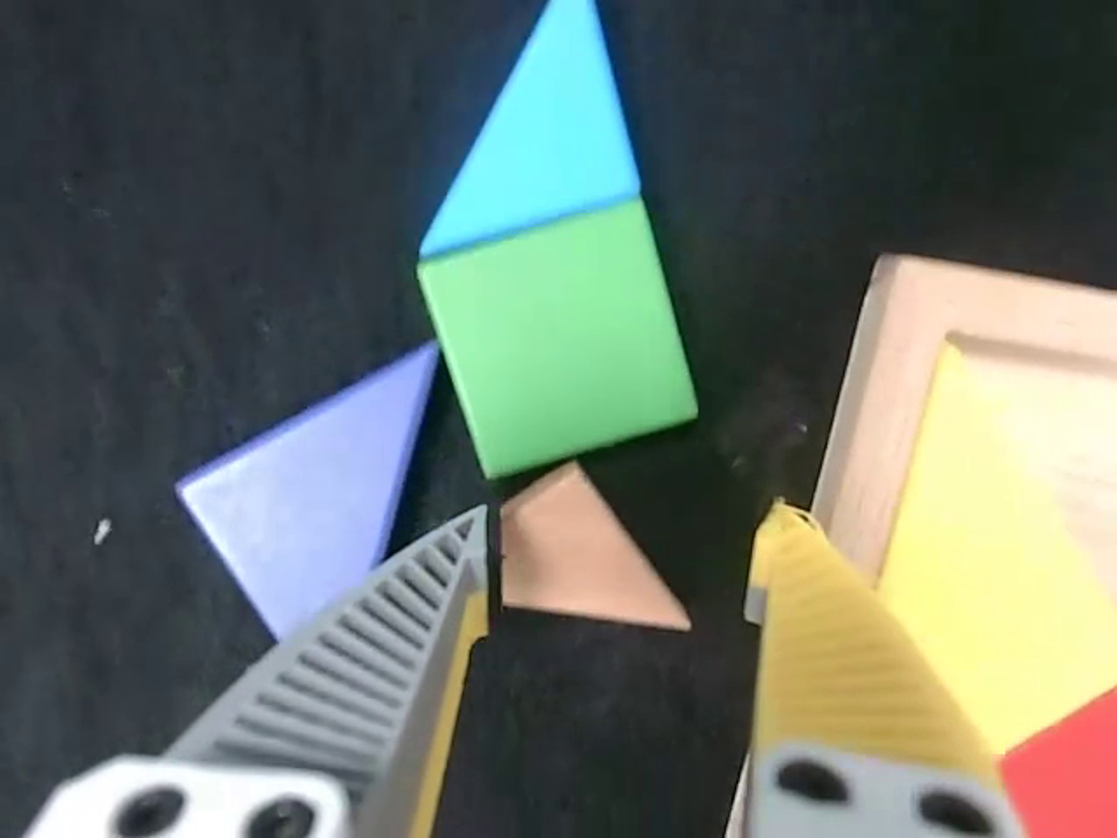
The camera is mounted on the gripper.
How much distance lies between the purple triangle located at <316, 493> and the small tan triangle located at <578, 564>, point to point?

About 42 millimeters

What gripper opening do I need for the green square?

About 34 millimeters

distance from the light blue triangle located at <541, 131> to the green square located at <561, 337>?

About 29 millimeters

